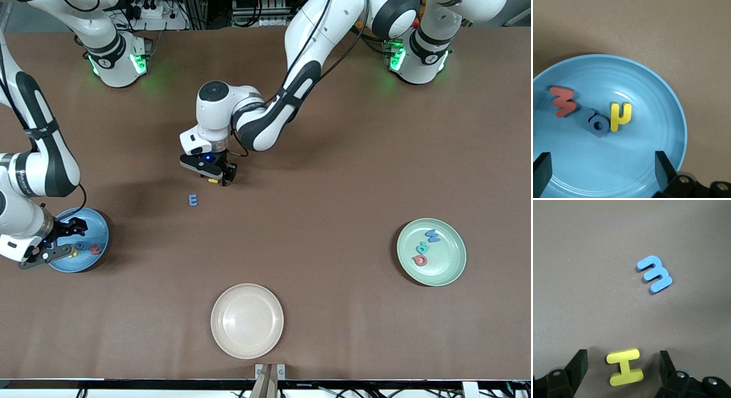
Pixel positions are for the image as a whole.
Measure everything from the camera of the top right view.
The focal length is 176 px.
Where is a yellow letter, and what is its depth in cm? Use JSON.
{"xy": [619, 115], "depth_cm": 20.4}
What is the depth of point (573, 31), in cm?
18.9
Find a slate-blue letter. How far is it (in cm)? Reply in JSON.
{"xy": [593, 122], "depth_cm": 19.8}
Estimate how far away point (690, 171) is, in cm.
23.5
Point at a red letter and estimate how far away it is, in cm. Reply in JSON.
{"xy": [563, 100], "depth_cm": 19.1}
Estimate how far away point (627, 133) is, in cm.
21.1
